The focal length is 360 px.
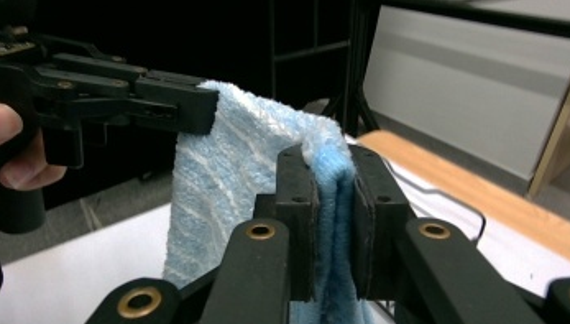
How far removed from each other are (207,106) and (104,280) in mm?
283

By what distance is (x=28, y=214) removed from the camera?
0.22 metres

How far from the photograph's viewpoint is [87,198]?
1.47m

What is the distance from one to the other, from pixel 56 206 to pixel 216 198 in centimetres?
136.4

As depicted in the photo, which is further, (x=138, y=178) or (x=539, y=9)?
(x=138, y=178)

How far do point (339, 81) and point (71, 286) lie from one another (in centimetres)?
133.9

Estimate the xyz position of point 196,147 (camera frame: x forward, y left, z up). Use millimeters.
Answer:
(184, 45, 8)

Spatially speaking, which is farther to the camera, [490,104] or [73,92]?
[490,104]

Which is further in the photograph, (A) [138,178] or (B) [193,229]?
(A) [138,178]

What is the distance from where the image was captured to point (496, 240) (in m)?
0.40

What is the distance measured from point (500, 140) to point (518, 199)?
1040 millimetres

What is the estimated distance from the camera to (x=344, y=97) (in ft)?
4.99

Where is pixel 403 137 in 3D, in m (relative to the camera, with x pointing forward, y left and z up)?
(1.739, -0.583, 0.122)

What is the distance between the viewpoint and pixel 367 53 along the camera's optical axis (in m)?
1.60

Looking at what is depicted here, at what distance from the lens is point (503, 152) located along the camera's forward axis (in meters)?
1.37

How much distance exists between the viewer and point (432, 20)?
1.43 metres

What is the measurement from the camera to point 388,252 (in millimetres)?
78

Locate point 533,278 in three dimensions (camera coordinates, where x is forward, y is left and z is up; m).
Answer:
(0.355, -0.251, -0.118)

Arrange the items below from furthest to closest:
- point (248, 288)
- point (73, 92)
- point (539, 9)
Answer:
point (539, 9), point (73, 92), point (248, 288)

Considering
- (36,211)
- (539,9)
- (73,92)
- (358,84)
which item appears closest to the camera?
(73,92)

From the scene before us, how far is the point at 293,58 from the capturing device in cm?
156.6

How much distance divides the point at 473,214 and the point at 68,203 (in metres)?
1.34

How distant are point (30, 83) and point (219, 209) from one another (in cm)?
9.8
